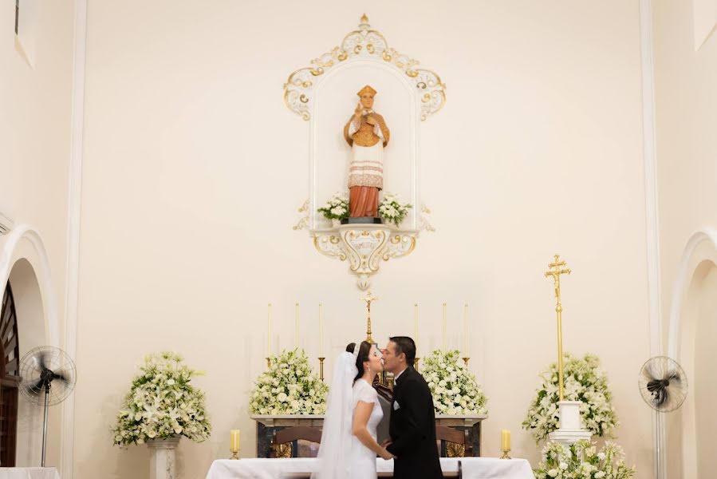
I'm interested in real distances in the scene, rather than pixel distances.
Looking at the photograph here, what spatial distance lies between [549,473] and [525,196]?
12.7ft

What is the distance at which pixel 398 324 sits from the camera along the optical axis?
10.7m

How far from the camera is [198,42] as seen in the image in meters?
11.1

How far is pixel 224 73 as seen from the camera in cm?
1105

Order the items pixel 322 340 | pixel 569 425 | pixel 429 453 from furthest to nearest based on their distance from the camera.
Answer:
pixel 322 340 > pixel 569 425 > pixel 429 453

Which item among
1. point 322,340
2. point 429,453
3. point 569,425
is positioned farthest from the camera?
point 322,340

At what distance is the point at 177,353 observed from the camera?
10.5 meters

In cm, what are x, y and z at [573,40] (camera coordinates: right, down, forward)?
(237, -219, 1120)

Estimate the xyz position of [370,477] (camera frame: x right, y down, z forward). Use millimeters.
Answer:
(85, 1681, 7223)

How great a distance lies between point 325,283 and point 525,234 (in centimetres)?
219

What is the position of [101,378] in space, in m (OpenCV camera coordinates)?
(-2.62, 1.41, 10.41)

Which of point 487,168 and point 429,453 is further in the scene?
point 487,168

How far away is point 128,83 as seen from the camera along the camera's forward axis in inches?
432

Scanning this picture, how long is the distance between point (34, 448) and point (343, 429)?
3817mm

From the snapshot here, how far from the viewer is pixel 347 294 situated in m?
10.7

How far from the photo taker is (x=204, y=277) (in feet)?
35.0

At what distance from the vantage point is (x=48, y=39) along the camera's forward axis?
9.96m

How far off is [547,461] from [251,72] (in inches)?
209

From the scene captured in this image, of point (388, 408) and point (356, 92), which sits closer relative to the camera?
point (388, 408)

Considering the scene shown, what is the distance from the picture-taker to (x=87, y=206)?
10.7 meters

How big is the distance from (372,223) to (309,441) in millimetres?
2452

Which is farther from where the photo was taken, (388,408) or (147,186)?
(147,186)

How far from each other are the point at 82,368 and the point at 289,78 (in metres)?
3.75
